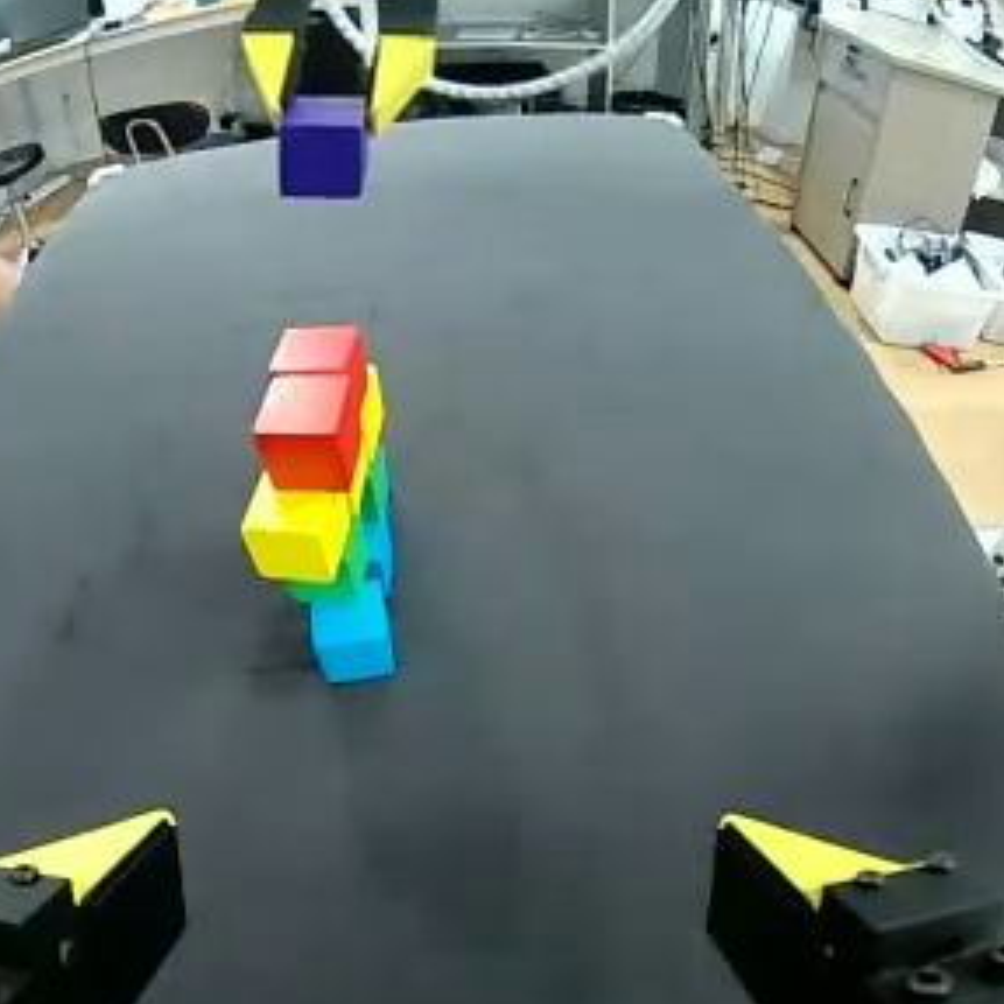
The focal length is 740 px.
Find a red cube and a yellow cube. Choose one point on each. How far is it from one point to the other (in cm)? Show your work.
Red cube: pixel (313, 411), depth ≈ 24.9 cm
Yellow cube: pixel (295, 526), depth ≈ 25.6 cm
Difference across the image ≈ 4.0 cm
Depth difference = 25.6 − 24.9 = 0.7 cm
Total distance = √(difference across the image² + depth difference²) = √(4.0² + 0.7²) = 4.1 cm
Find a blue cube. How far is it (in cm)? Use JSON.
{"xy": [351, 631], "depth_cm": 29.6}
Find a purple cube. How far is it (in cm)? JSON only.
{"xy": [320, 138], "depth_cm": 22.3}
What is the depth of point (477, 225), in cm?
56.2
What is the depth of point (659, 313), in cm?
47.3
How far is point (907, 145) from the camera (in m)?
1.443
